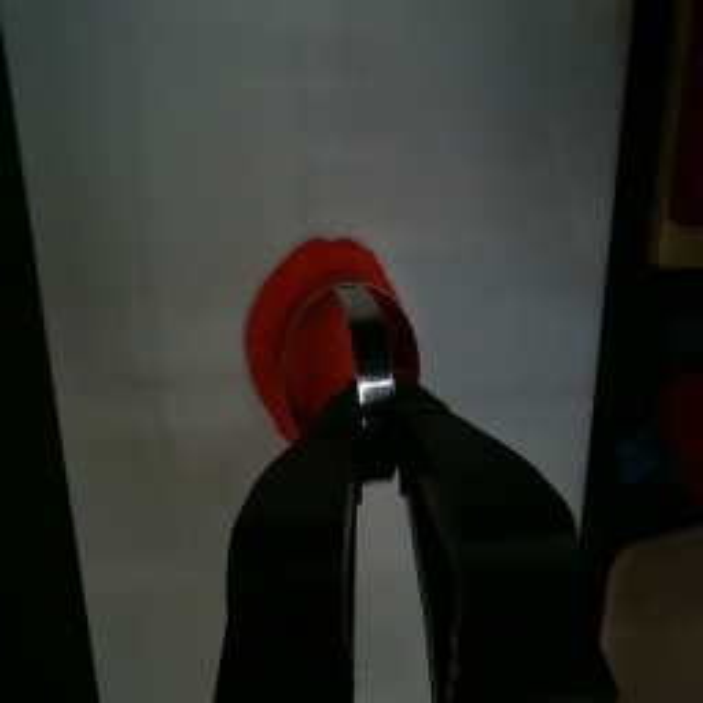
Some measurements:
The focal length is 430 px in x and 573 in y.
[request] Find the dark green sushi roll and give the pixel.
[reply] I'd need a view that shows the dark green sushi roll, and this one doesn't.
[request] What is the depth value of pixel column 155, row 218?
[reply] 18.3 cm.
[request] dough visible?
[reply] Yes.
